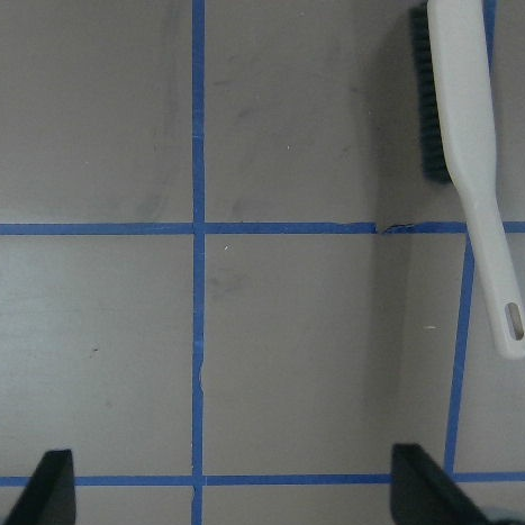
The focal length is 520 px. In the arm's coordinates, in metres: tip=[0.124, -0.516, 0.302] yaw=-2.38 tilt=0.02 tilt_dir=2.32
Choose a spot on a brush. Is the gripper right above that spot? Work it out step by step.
Brush: pixel (471, 136)
Where the gripper would land: (206, 295)
Error right in the image ≈ 0.199 m
Error up in the image ≈ 0.129 m
Image right, in the arm's axes = (cos(yaw), sin(yaw)) = (cos(-2.38), sin(-2.38)) = (-0.724, -0.690)
Image up, in the arm's axes = (-sin(yaw), cos(yaw)) = (0.690, -0.724)
Move = error right × image right + error up × image up = 0.199 × (-0.724, -0.690) + 0.129 × (0.690, -0.724) = (-0.055, -0.231) m
Goal = tip + move = (0.124, -0.516) + (-0.055, -0.231) = (0.069, -0.747) m
Distance to move = √((-0.055)² + (-0.231)²) = 0.237 m
Lined up (within 0.02 m)? 0.237 ≥ 0.02, so no
